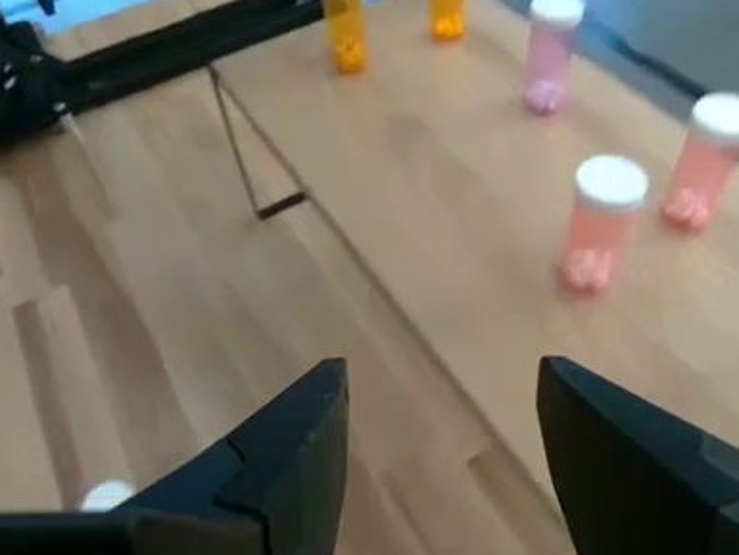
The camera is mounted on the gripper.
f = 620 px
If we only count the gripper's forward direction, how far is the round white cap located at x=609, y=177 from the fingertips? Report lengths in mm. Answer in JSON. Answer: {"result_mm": 139}
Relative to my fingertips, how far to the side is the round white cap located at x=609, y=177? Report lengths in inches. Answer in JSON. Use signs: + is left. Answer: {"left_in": -2.8}
